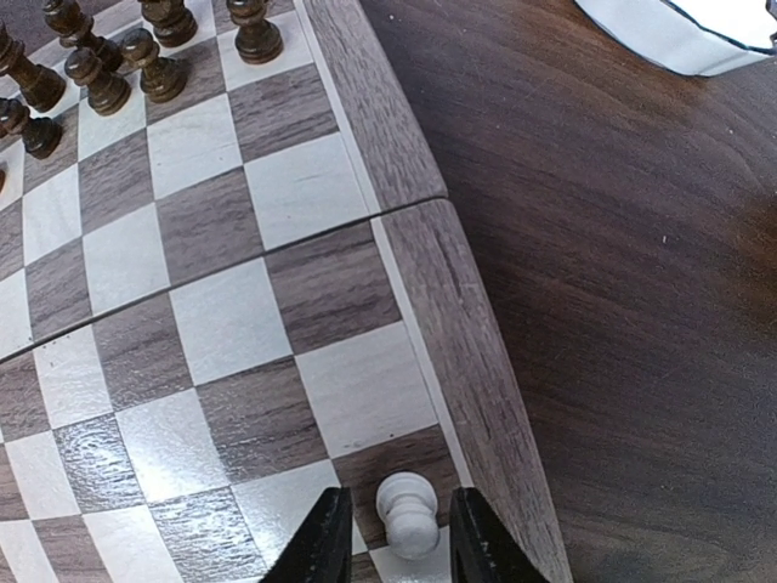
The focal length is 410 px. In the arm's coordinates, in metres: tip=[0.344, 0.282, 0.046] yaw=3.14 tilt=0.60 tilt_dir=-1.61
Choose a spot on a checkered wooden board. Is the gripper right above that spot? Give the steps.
Checkered wooden board: at (211, 355)
Where the gripper would land: (400, 508)
Gap right in the image: about -0.051 m
Gap up in the image: about 0.039 m
Image right, in the arm's axes = (cos(yaw), sin(yaw)) = (cos(3.14), sin(3.14)) = (-1.000, 0.002)
Image up, in the arm's axes = (-sin(yaw), cos(yaw)) = (-0.002, -1.000)
Move = gap right * image right + gap up * image up = -0.051 * (-1.000, 0.002) + 0.039 * (-0.002, -1.000) = (0.051, -0.039) m
Goal = tip + move = (0.344, 0.282) + (0.051, -0.039) = (0.395, 0.243) m
Distance to move = sqrt(0.051^2 + (-0.039)^2) = 0.064 m
Lined up (within 0.02 m)? 0.064 >= 0.02, so no
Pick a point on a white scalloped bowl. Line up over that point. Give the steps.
White scalloped bowl: at (678, 35)
Where the gripper would land: (400, 508)
Gap right in the image: about 0.124 m
Gap up in the image: about 0.165 m
Image right, in the arm's axes = (cos(yaw), sin(yaw)) = (cos(3.14), sin(3.14)) = (-1.000, 0.002)
Image up, in the arm's axes = (-sin(yaw), cos(yaw)) = (-0.002, -1.000)
Move = gap right * image right + gap up * image up = 0.124 * (-1.000, 0.002) + 0.165 * (-0.002, -1.000) = (-0.124, -0.165) m
Goal = tip + move = (0.344, 0.282) + (-0.124, -0.165) = (0.220, 0.117) m
Distance to move = sqrt((-0.124)^2 + (-0.165)^2) = 0.206 m
Lined up before moving (within 0.02 m)? 0.206 >= 0.02, so no
